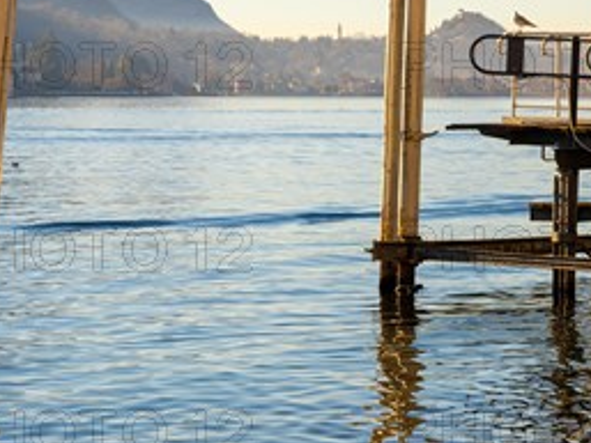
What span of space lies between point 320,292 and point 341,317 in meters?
4.11

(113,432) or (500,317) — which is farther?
(500,317)

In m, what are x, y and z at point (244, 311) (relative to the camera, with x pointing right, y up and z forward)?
(-0.90, -1.59, 29.14)

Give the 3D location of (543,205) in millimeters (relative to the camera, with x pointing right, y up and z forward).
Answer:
(4280, 289, 28780)

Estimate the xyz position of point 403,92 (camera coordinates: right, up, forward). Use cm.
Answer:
(168, 201, 2563)

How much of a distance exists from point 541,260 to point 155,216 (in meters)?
31.4

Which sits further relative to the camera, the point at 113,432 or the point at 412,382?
the point at 412,382

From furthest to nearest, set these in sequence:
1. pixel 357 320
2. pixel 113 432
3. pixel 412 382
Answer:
pixel 357 320
pixel 412 382
pixel 113 432

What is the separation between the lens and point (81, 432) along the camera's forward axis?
18124 millimetres

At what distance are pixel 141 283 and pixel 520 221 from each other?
23.1 metres

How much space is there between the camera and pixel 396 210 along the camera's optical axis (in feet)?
85.5

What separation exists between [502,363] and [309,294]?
8.93 m

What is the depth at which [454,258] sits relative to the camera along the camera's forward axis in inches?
1005

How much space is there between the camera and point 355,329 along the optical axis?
26.5 meters

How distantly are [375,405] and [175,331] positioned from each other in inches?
281

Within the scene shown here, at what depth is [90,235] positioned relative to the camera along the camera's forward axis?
157 ft

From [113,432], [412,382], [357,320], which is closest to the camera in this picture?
[113,432]

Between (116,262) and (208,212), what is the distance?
1938 cm

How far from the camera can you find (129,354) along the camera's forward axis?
24.0 m

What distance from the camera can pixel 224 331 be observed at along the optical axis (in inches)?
1036

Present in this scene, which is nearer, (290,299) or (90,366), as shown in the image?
(90,366)

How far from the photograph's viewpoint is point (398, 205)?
2612 cm

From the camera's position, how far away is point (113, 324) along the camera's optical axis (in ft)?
89.1
